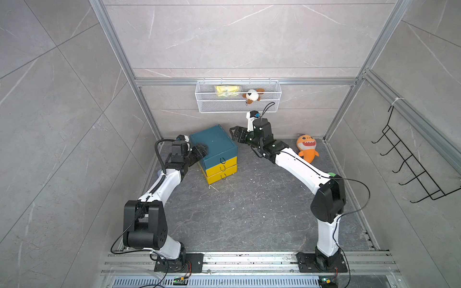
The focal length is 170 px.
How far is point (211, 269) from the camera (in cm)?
74.3
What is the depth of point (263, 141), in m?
0.659
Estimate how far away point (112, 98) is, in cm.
80.4
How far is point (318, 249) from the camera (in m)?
0.656
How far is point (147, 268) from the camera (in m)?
0.735
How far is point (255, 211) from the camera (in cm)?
89.9
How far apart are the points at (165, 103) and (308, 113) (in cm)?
89.0
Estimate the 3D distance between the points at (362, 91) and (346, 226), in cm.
71.0
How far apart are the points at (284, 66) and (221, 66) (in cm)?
32.6
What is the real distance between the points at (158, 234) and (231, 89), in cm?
67.5
